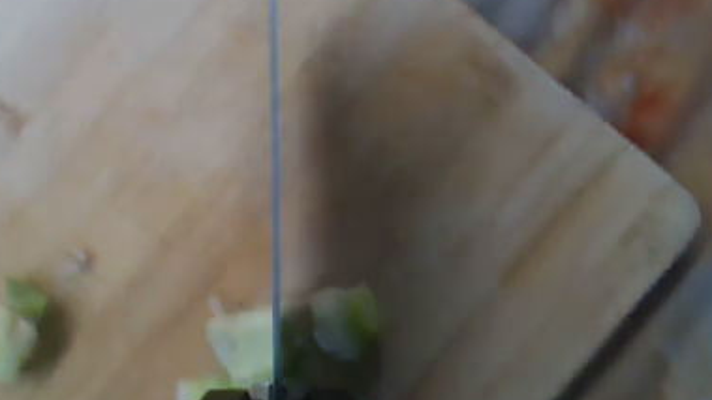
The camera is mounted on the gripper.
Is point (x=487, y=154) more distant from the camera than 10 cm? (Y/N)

Y

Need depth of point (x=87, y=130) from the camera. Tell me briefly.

Relative to the camera, point (x=87, y=130) sits at a depth of 28.5 cm.

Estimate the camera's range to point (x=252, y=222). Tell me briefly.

The depth of point (x=252, y=222) is 29.0 cm.

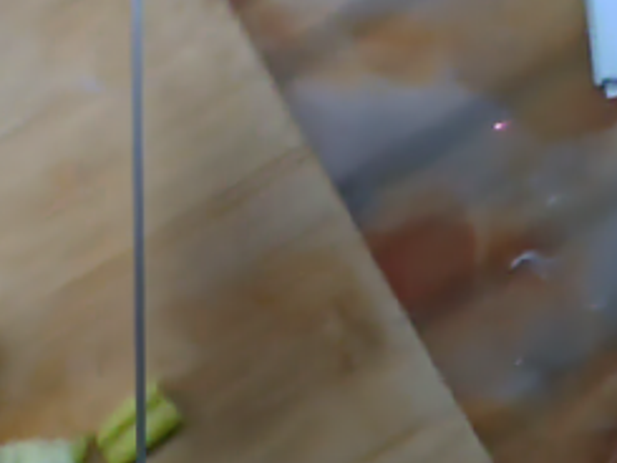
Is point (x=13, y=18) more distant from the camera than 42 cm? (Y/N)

N

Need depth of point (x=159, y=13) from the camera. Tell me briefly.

Relative to the camera, point (x=159, y=13) sits at a depth of 28.3 cm.

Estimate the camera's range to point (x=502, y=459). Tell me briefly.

The depth of point (x=502, y=459) is 33.0 cm.

